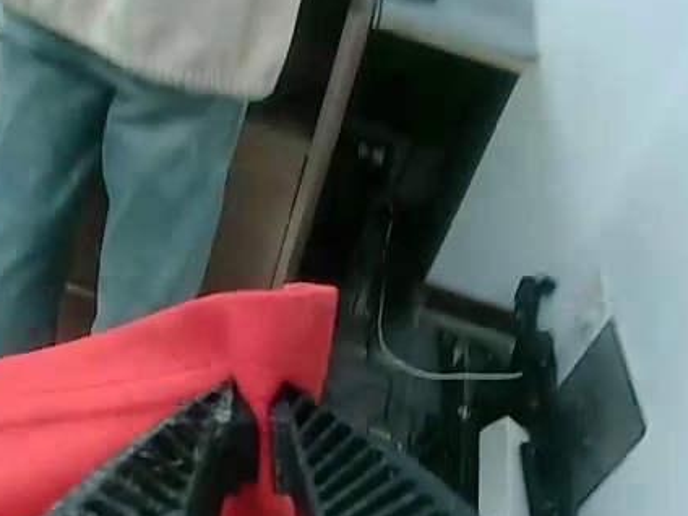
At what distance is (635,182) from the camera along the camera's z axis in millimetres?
1333

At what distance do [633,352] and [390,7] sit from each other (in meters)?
0.678

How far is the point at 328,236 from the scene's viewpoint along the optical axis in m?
1.696

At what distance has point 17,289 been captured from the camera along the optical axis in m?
0.986

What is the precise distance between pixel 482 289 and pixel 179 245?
36.49 inches

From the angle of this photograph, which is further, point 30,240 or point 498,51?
point 498,51

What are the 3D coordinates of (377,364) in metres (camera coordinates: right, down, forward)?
(0.069, 0.222, 1.531)

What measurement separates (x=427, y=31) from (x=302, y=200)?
15.35 inches

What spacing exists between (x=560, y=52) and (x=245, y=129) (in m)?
0.689

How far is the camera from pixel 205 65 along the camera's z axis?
2.581ft

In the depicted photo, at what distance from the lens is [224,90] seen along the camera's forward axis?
81.1 cm

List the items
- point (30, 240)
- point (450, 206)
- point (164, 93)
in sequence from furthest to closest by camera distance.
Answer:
1. point (450, 206)
2. point (30, 240)
3. point (164, 93)

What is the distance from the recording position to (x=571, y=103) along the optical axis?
1.430 meters

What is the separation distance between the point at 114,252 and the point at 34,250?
11.6cm

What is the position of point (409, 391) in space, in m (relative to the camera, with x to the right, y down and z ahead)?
(0.133, 0.272, 1.492)

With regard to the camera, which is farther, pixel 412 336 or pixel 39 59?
pixel 412 336

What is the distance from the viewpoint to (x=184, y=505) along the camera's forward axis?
3.82 inches

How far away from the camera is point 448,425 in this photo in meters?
1.423

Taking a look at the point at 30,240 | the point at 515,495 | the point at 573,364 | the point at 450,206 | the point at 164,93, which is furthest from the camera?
the point at 450,206

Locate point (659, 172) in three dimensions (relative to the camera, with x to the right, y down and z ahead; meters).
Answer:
(0.518, -0.139, 1.256)

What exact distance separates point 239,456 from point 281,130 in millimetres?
956

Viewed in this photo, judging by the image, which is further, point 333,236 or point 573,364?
point 333,236

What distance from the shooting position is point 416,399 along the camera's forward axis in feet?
4.860
